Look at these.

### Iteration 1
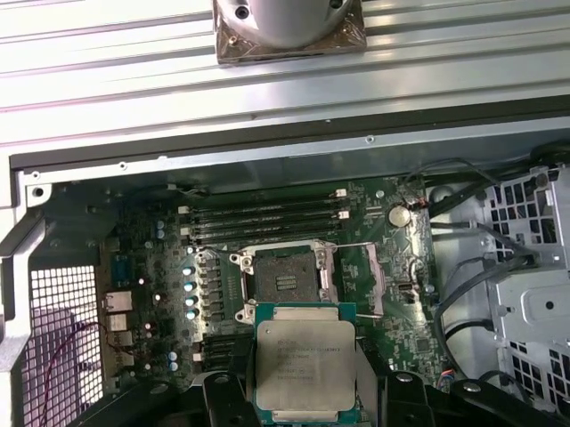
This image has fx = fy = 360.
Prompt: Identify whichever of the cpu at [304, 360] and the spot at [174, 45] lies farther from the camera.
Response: The spot at [174, 45].

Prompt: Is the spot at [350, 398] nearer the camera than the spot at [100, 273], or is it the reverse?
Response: The spot at [350, 398].

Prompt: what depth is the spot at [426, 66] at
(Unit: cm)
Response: 36.8cm.

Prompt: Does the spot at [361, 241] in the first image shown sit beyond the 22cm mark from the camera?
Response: Yes.


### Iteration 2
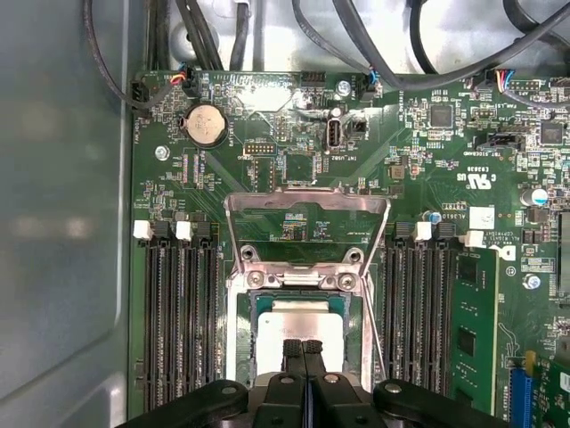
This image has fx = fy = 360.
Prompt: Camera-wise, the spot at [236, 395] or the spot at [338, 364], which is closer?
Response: The spot at [236, 395].

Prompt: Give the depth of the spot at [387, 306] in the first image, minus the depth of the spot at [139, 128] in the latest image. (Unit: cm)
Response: 14.6cm.

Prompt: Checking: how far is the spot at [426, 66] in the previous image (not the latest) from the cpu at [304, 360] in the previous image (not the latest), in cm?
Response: 33.7cm.


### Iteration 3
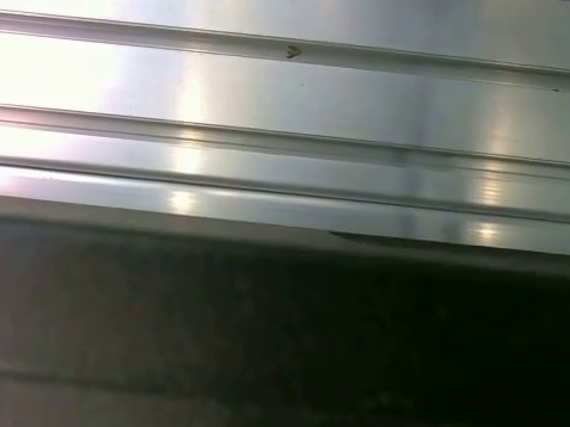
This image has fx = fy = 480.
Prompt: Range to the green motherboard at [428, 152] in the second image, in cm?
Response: 18.4cm.

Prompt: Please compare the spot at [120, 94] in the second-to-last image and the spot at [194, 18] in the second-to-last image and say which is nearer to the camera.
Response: The spot at [120, 94] in the second-to-last image.

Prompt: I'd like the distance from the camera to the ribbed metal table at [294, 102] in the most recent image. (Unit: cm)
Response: 20.7cm.

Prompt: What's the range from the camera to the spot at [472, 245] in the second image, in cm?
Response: 16.4cm.

